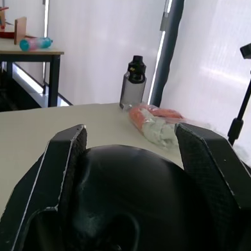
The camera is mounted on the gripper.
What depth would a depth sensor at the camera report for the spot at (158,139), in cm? 75.1 centimetres.
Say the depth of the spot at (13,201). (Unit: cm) 6.0 centimetres.
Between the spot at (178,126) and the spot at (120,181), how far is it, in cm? 3.6 centimetres.
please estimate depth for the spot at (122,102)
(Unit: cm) 99.0 centimetres.
